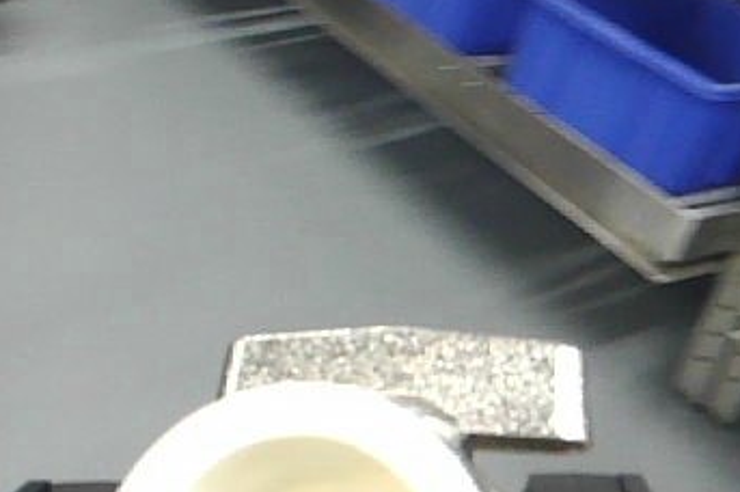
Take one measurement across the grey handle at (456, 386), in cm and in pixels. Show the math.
Actual size: about 4.3 cm
Edge pixels: (227, 365), (586, 399)
Size in pixels = sqrt((586 - 227)^2 + (399 - 365)^2) = 361 px
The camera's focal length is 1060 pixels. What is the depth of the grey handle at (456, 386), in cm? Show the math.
Depth = focal length * actual size / size in pixels = 1060 * 4.3 / 361 = 12.6 cm
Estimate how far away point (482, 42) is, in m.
1.729
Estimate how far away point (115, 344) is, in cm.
154.8
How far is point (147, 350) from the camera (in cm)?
154.6
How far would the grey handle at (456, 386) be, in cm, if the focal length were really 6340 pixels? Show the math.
Depth = focal length * actual size / size in pixels = 6340 * 4.3 / 361 = 75.5 cm
